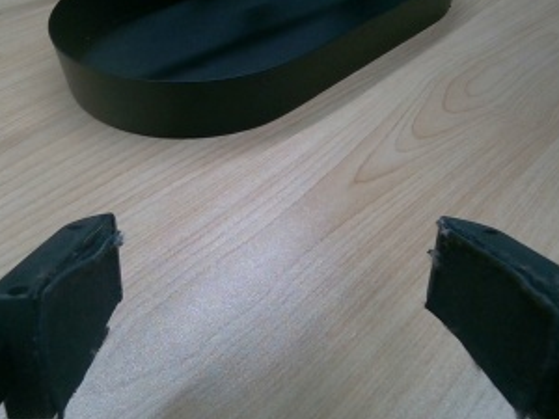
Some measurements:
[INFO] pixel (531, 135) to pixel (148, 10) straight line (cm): 24.2
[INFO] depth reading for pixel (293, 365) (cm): 12.5
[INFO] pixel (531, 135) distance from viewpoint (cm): 20.6
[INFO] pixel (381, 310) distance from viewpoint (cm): 14.0
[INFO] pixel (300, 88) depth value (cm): 20.5
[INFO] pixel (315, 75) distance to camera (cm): 20.8
